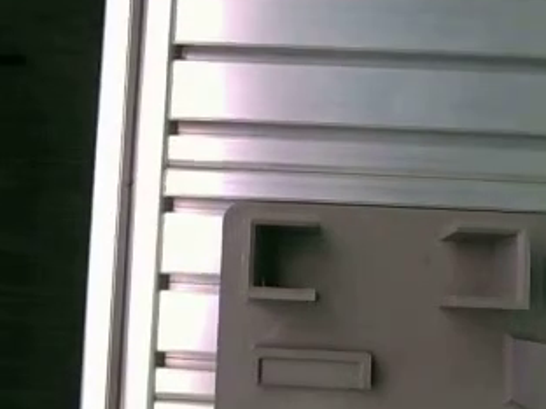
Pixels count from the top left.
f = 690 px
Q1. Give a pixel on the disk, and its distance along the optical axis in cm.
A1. I don't see any disk in this image.

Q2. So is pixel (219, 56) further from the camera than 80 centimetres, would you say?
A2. no

